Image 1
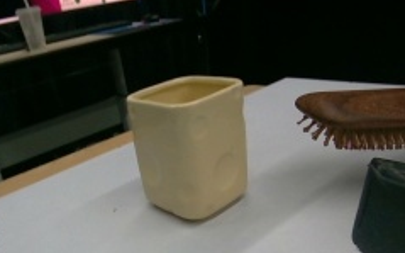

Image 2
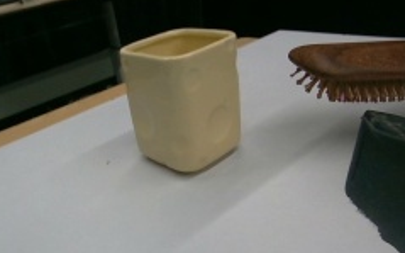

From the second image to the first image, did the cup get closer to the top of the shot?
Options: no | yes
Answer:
no
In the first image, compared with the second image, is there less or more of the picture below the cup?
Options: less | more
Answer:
less
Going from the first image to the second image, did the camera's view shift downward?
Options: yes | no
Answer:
yes
